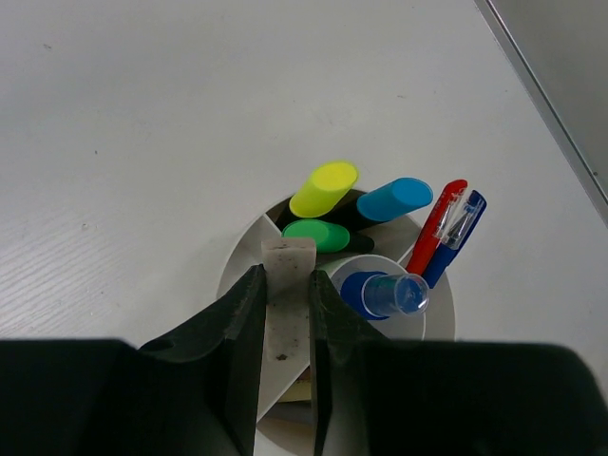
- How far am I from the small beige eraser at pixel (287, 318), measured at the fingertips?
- About 0.018 m.
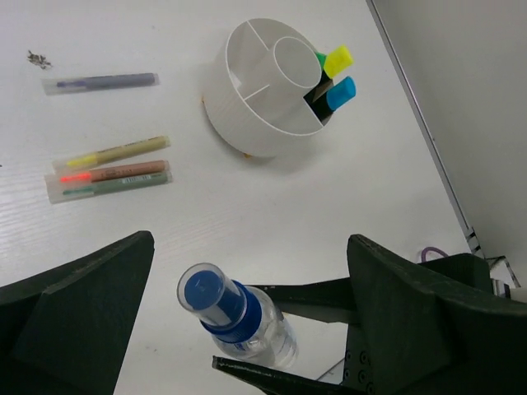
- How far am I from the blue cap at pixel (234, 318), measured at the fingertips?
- About 0.035 m.
